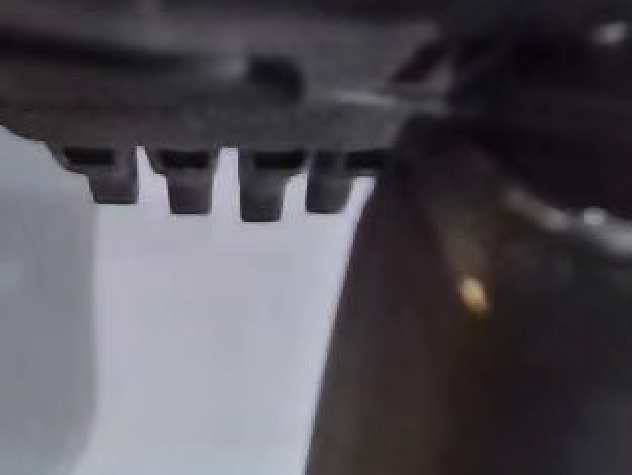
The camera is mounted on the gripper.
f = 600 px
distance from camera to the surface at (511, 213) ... 51 mm
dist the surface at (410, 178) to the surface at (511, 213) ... 11 mm
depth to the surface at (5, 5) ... 47 mm
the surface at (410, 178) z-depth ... 59 mm
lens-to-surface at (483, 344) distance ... 52 mm
